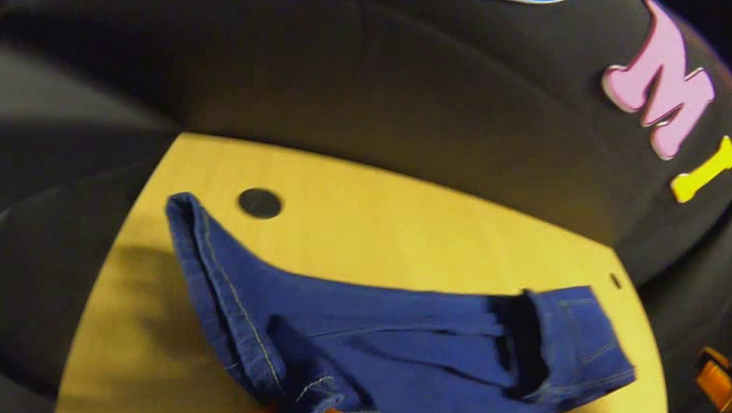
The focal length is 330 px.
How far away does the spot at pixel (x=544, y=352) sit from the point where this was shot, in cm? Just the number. 27.9
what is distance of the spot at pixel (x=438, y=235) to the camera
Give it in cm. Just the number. 43.3
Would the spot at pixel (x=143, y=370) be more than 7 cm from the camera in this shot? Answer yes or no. Yes
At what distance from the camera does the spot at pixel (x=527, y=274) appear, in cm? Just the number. 45.6
